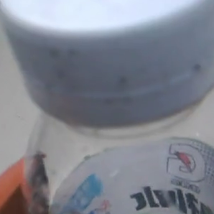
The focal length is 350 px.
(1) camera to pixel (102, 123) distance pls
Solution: About 2.5 inches
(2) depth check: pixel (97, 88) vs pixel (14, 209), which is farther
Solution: Pixel (14, 209)
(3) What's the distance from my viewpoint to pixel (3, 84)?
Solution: About 16.8 inches
